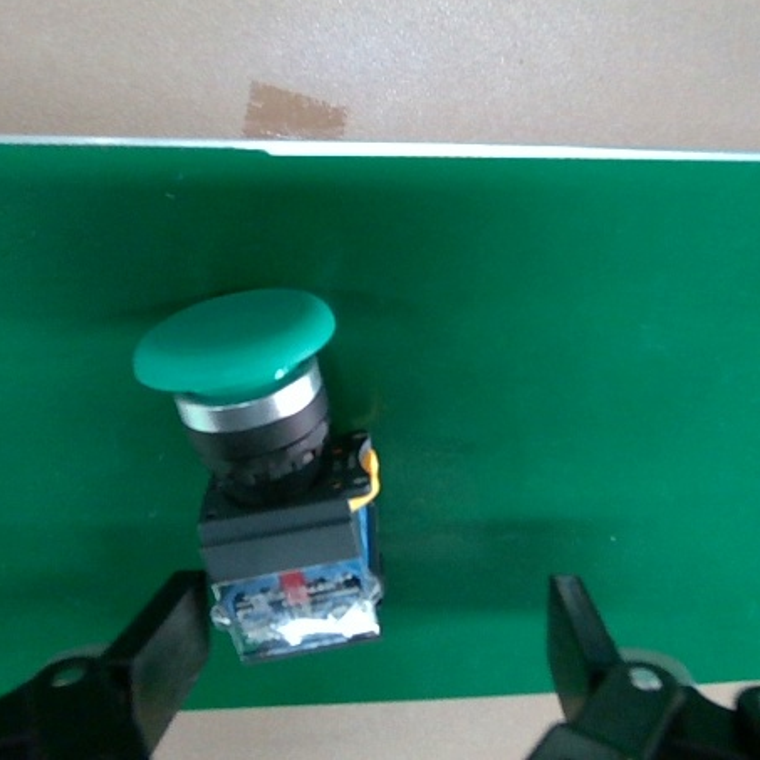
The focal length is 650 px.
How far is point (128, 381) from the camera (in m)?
0.14
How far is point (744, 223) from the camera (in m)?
0.15
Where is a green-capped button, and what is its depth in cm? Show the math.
Pixel: (230, 348)
Opposite edges: (135, 367), (334, 327)
Apparent size = √((334 − 135)² + (367 − 327)²) = 203 px
Real size ≈ 4.0 cm
Distance from the camera = focal length × real size / apparent size = 650 × 4.0 / 203 = 12.8 cm
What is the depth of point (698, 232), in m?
0.14
